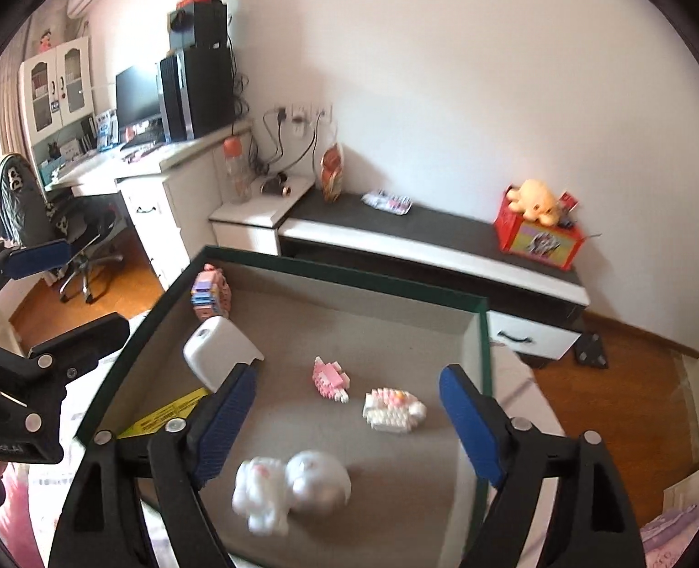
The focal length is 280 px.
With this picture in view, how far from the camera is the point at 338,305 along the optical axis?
276mm

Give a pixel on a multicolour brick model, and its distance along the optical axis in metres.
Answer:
[209, 292], 0.229 metres

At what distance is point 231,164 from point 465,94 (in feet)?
2.93

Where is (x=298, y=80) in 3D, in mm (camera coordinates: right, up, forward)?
(-200, 820, 901)

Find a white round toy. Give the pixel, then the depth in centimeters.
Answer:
(290, 487), 12.6 centimeters

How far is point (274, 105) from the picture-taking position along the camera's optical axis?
0.99 meters

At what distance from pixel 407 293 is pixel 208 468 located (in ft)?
0.70

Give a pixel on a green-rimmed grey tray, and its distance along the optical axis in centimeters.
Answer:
[485,347], 19.9 centimeters

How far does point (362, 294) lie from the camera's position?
260mm

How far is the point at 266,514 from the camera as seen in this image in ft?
0.37

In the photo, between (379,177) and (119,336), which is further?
(379,177)

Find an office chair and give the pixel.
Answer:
[41,210]

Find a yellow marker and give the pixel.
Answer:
(162, 416)

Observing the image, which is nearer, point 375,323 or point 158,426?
point 158,426

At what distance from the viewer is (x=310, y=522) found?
0.459ft

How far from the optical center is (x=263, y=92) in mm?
962

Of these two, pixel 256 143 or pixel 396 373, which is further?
pixel 256 143

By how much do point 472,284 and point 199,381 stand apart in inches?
35.59

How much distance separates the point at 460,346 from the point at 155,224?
1.06m

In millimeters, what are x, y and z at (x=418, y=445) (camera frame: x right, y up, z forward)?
(53, -123, 186)

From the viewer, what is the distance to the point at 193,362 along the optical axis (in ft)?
0.59

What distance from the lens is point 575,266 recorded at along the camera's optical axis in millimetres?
1059
